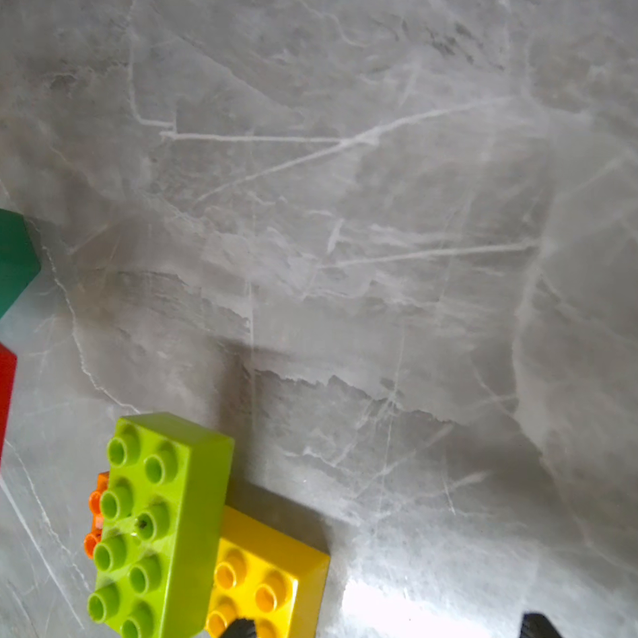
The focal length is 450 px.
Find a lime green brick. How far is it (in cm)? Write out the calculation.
Location: (170, 459)
Edge pixels: (104, 527), (217, 545)
Apparent size = sqrt((217 - 104)^2 + (545 - 527)^2) = 114 px
Physical size ≈ 3.6 cm
Distance from the camera = focal length * physical size / apparent size = 450 * 3.6 / 114 = 14.2 cm
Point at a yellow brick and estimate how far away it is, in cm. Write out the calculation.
Location: (268, 577)
Edge pixels: (214, 583), (320, 603)
Apparent size = sqrt((320 - 214)^2 + (603 - 583)^2) = 108 px
Physical size ≈ 3.5 cm
Distance from the camera = focal length * physical size / apparent size = 450 * 3.5 / 108 = 14.6 cm
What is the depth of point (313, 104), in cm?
15.3
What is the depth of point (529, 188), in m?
0.126
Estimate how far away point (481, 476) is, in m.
0.134
